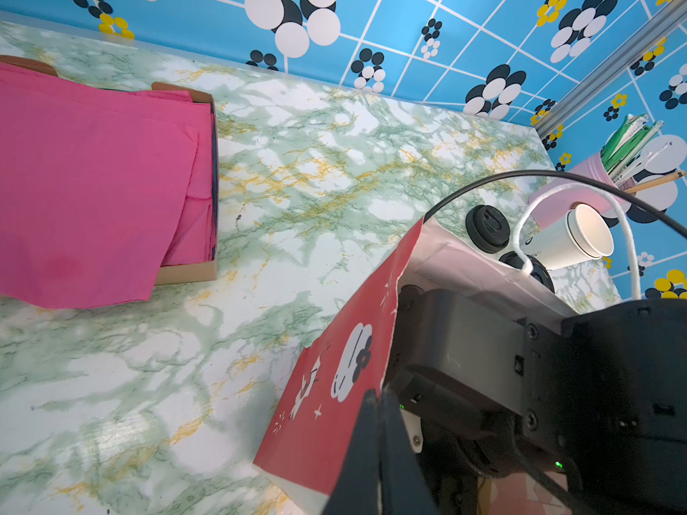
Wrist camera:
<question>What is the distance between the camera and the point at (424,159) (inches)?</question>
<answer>21</answer>
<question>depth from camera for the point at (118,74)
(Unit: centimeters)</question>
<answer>40</answer>
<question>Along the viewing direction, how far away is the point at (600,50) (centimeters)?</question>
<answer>57</answer>
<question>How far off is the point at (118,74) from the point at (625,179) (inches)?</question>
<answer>32</answer>
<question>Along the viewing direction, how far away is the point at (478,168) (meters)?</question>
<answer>0.59</answer>
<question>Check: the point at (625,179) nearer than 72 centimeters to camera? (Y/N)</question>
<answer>Y.</answer>
